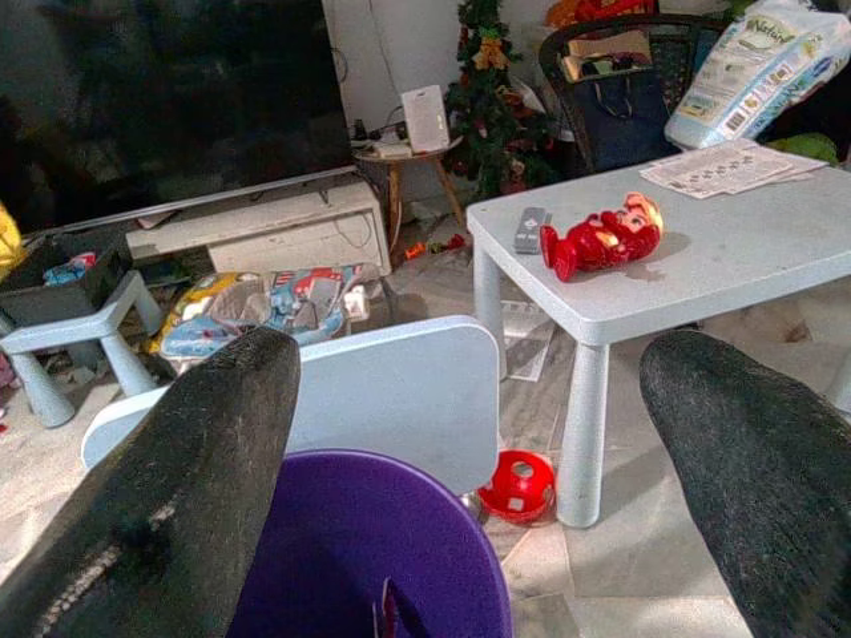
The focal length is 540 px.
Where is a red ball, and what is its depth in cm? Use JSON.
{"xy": [519, 484], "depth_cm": 103.6}
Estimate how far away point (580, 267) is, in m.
0.83
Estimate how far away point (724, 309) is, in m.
0.78
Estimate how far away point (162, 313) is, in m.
1.57
